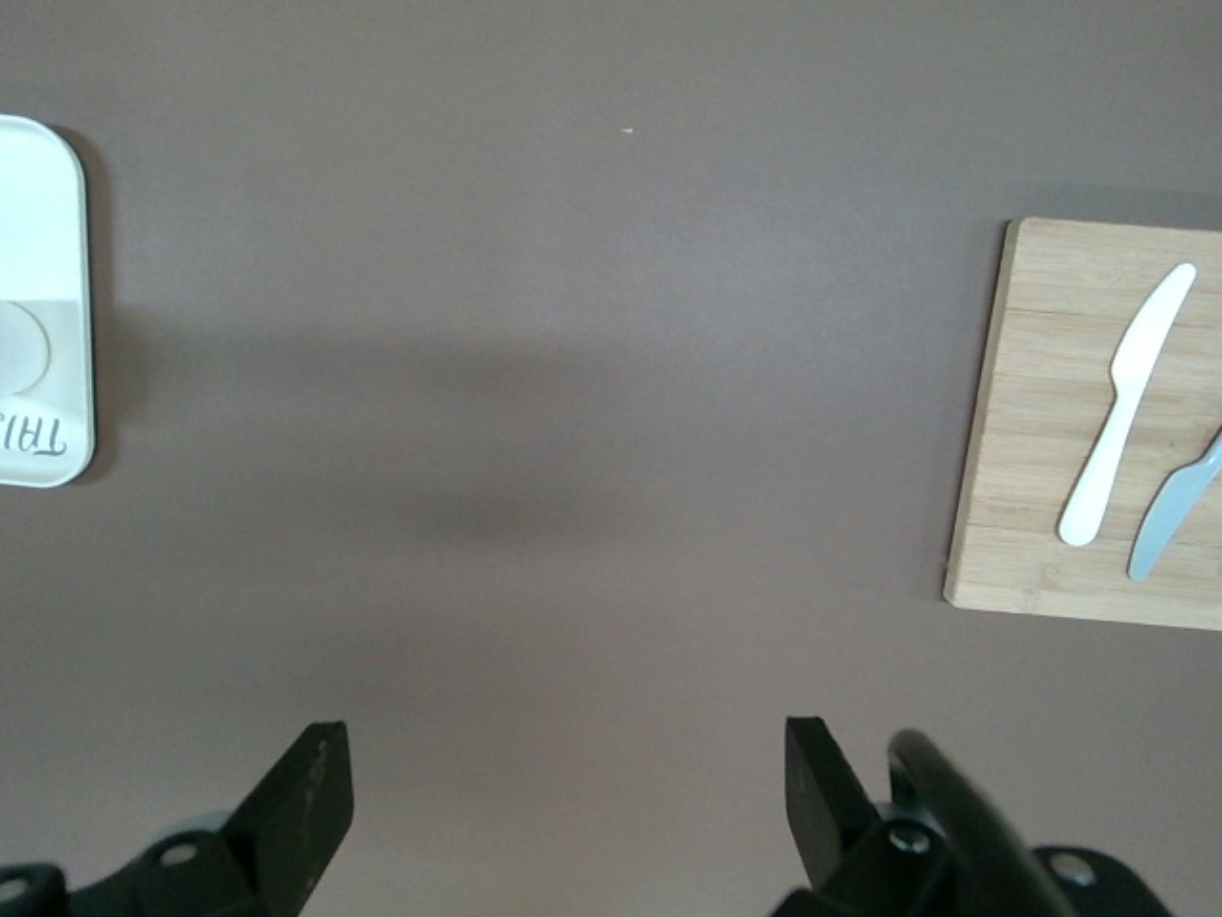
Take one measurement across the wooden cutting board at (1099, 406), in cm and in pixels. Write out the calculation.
Actual size ≈ 23.8 cm
Edge pixels: (1082, 618), (1115, 226)
Apparent size = √((1115 − 1082)² + (618 − 226)²) = 393 px
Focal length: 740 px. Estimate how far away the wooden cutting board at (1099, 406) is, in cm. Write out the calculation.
Distance = focal length × actual size ÷ apparent size = 740 × 23.8 ÷ 393 = 44.8 cm
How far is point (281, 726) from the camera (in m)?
0.505
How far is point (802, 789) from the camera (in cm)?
13.4
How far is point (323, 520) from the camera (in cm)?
47.7
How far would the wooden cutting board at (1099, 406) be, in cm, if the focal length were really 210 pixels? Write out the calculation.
Distance = focal length × actual size ÷ apparent size = 210 × 23.8 ÷ 393 = 12.7 cm
